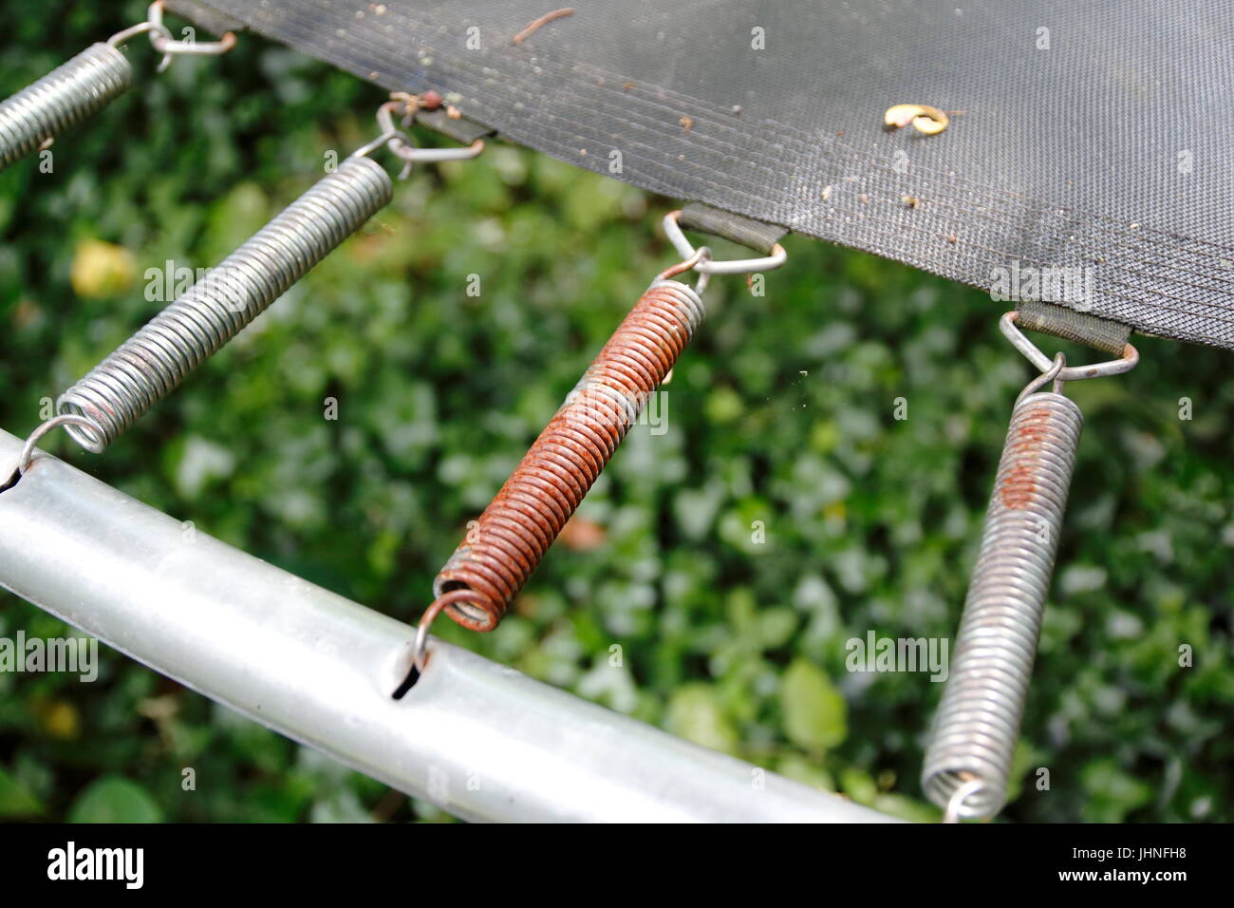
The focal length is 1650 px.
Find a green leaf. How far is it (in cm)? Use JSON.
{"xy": [115, 803], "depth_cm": 78.5}
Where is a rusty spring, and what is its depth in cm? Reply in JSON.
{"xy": [1003, 611], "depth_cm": 48.7}
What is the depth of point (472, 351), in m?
0.98
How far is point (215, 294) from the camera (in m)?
0.56
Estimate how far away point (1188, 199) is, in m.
0.58
